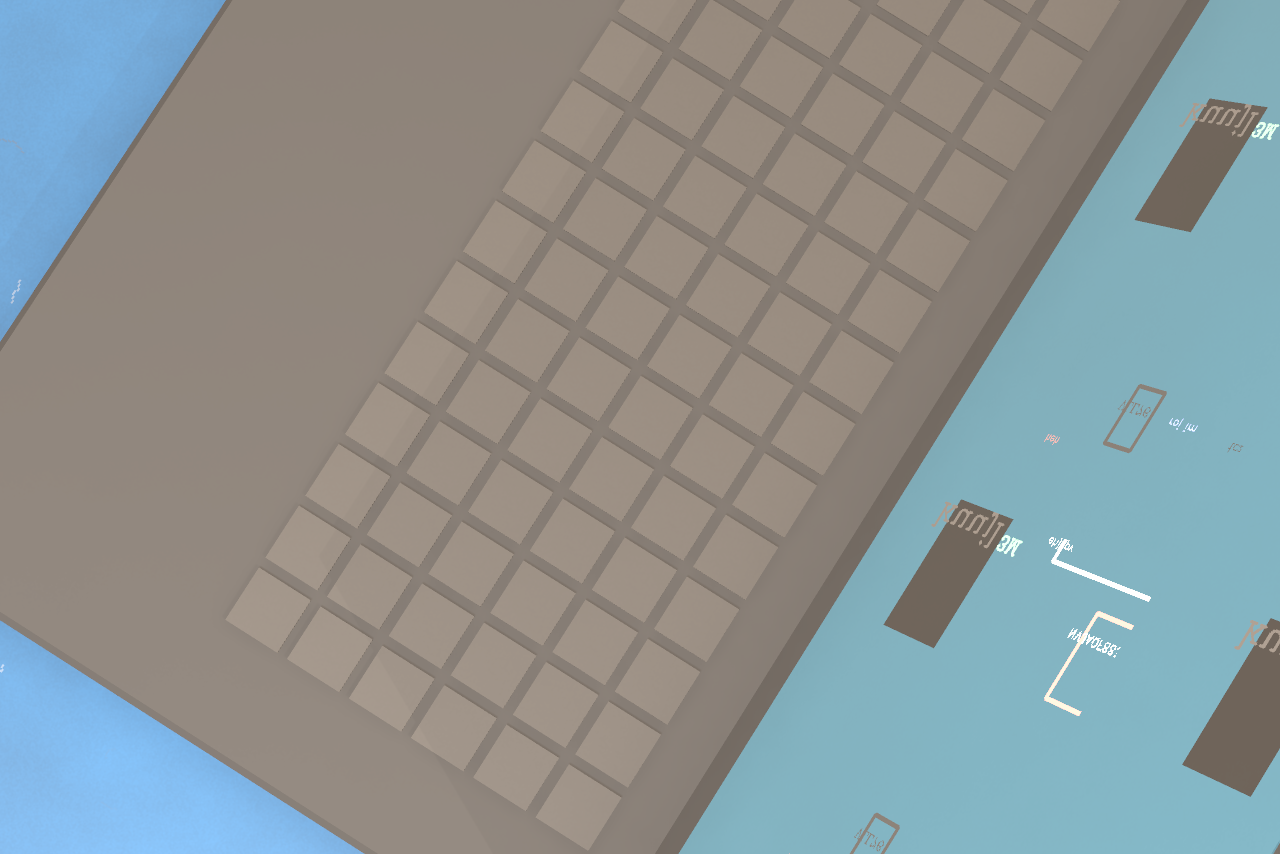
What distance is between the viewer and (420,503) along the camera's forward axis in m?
0.775

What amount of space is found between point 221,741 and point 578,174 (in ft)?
0.572

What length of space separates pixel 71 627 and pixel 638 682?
0.147 m

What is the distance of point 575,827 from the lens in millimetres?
766

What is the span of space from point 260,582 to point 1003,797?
0.687ft

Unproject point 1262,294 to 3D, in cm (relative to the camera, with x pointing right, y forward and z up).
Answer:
(14.6, 70.3, 3.1)

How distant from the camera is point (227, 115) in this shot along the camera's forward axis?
789 mm

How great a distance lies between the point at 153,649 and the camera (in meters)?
0.772

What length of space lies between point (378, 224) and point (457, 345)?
0.126 feet

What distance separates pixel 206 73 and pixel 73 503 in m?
0.119

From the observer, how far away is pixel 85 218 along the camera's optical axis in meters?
0.786

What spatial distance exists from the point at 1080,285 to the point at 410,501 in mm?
181

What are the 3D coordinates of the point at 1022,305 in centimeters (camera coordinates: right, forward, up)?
(9.9, 77.2, 3.1)

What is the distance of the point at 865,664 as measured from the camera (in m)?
0.741

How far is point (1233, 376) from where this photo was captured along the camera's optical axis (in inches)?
27.35

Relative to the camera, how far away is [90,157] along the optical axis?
800 mm

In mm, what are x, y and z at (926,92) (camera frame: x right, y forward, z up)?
(75, 788, 88)

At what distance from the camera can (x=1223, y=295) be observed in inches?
28.08
